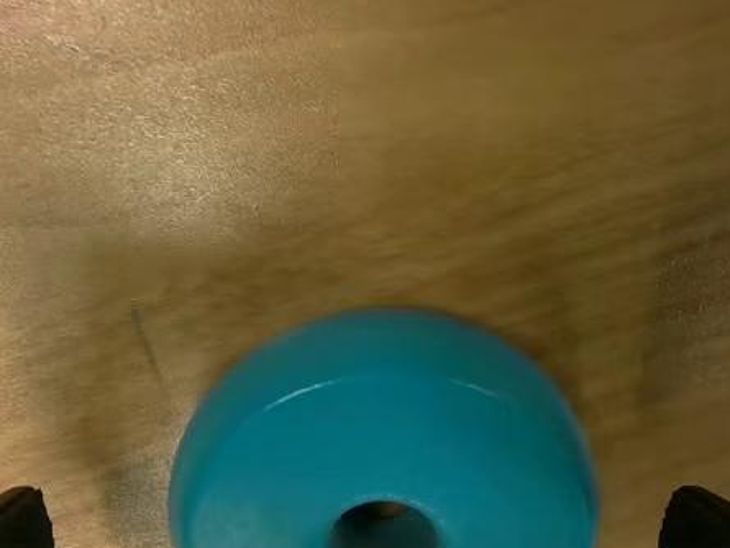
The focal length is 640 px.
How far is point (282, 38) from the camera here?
0.086 metres

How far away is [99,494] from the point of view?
0.105 meters

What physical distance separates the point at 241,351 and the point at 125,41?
47 mm

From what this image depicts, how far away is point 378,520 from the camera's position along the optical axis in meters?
0.101

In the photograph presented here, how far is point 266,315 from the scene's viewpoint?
97 millimetres

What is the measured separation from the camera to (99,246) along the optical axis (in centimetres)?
9.3

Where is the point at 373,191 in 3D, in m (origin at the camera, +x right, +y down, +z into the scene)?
(0.001, -0.012, 0.092)

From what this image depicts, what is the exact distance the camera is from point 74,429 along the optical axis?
102 millimetres

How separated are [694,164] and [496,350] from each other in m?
0.038

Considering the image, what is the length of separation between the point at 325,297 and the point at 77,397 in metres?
0.043

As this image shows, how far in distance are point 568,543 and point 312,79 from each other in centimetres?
7.3

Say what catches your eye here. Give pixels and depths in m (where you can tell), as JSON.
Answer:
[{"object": "light blue ring", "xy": [268, 525]}, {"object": "worktop", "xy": [391, 132], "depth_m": 0.090}]

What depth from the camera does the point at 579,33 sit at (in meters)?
0.087

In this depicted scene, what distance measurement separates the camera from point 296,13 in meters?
0.085

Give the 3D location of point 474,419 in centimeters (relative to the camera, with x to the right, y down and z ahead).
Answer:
(1.4, 1.9, 8.4)
